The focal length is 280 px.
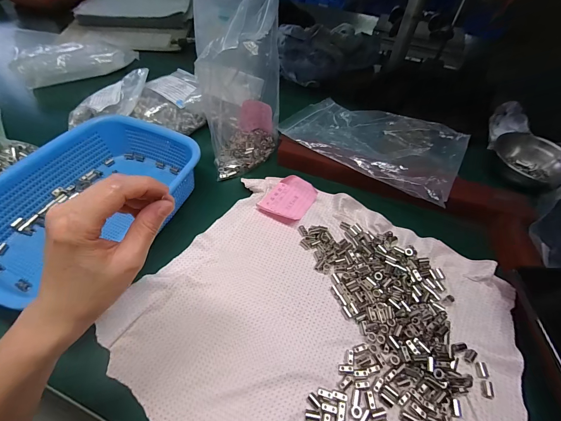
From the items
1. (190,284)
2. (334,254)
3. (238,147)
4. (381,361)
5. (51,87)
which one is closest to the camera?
(381,361)

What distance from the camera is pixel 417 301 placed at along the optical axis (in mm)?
342

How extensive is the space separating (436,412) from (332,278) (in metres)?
0.17

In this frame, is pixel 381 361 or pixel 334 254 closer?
pixel 381 361

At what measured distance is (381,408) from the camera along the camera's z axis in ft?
0.92

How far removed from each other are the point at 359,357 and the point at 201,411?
171mm

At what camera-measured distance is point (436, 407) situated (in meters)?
0.28

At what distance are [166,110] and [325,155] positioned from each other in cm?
31.5

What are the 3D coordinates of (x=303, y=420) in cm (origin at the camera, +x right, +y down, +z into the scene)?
(2.3, 20.5, 27.3)

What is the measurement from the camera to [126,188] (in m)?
0.18

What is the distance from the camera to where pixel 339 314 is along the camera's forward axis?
34.0 cm

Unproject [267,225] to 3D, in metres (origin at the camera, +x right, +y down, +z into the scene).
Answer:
(-0.020, 0.022, 0.420)

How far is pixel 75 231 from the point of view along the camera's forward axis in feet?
0.54

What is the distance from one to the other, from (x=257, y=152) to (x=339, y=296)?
28.4cm

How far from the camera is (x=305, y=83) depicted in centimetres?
66.4

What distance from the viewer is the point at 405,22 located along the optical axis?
54.9 cm

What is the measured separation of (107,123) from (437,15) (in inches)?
26.31

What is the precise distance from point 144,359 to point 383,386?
0.26m

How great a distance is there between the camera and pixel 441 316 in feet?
1.08

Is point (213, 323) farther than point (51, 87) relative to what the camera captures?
No

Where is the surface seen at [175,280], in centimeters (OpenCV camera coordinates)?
(-13.2, 8.7, 35.0)

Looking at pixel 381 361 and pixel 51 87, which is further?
pixel 51 87

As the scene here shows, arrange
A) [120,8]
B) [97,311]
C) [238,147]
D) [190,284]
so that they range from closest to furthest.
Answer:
[97,311] < [190,284] < [238,147] < [120,8]
